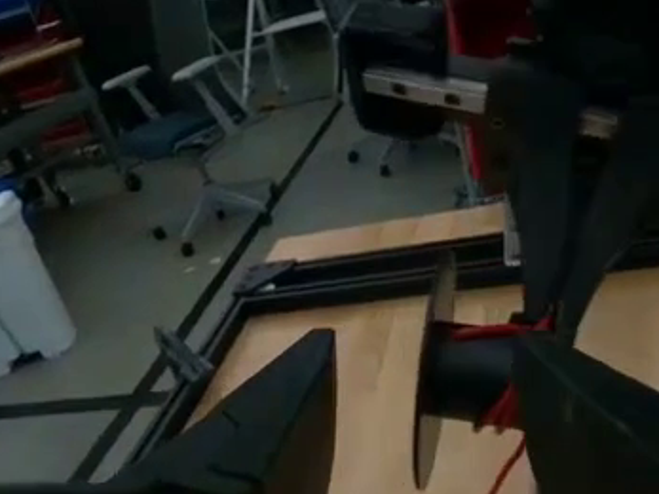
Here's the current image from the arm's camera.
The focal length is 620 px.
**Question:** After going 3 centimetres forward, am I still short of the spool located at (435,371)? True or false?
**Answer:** true

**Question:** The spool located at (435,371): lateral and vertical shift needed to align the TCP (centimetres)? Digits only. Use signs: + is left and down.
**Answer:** -1, 3

